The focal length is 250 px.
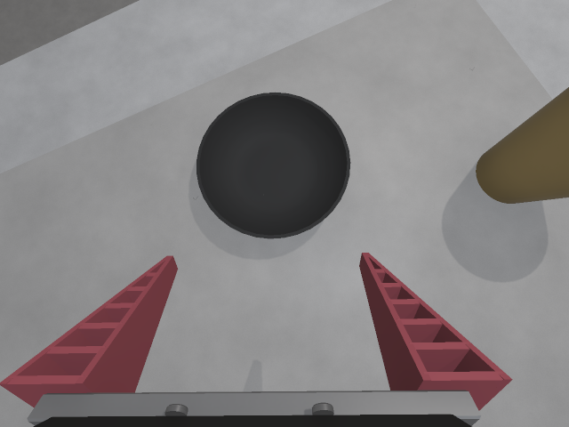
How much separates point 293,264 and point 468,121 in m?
0.23

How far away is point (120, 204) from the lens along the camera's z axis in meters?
0.25

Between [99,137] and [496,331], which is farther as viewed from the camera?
[99,137]

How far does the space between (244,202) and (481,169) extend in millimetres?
227

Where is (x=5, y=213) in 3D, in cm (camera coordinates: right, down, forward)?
(-28.1, 0.0, 25.6)

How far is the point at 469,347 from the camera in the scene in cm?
6.9

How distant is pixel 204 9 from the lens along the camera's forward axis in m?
0.29

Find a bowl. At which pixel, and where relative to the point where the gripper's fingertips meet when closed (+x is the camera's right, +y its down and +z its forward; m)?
(273, 165), offset (-0.003, -0.069, 0.137)

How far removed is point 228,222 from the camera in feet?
0.71

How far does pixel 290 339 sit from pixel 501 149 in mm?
243

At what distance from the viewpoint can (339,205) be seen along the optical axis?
0.809 feet

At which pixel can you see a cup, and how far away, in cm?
(530, 158), 18.4 cm

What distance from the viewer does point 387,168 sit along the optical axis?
0.826ft

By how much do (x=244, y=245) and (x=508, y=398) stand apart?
25.9cm

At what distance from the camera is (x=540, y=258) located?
0.760ft

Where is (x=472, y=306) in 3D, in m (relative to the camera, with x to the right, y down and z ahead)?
(0.167, 0.083, 0.226)

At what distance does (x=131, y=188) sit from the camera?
25.7 centimetres

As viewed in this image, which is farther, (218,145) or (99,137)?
(99,137)

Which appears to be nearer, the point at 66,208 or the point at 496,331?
the point at 496,331
